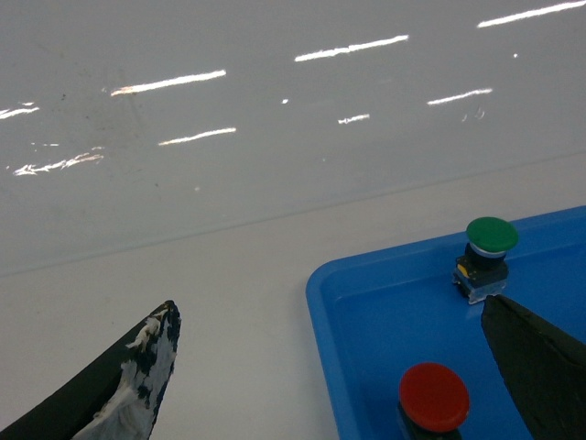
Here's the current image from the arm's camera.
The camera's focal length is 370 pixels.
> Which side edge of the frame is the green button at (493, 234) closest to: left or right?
right
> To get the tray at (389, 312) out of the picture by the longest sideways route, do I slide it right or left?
left
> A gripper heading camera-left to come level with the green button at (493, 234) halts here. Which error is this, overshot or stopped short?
overshot
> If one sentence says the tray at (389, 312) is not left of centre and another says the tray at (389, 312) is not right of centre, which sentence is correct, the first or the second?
the first
